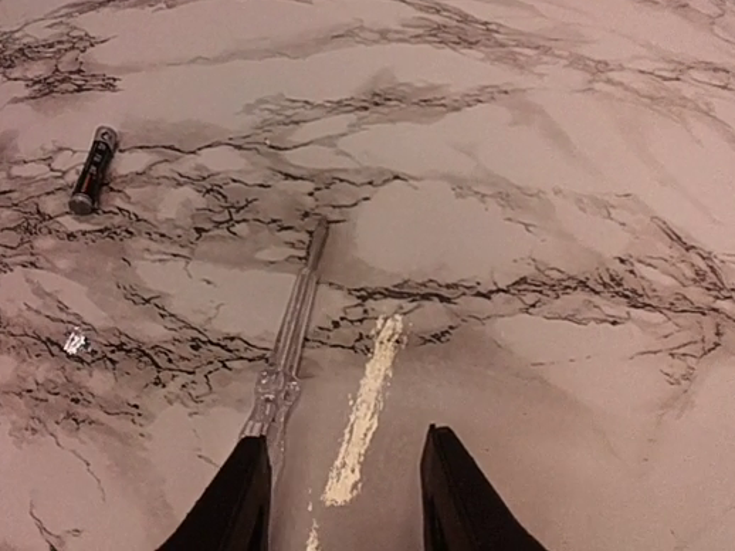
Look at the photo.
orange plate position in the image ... no orange plate in this image
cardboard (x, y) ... no cardboard visible
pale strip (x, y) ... (363, 419)
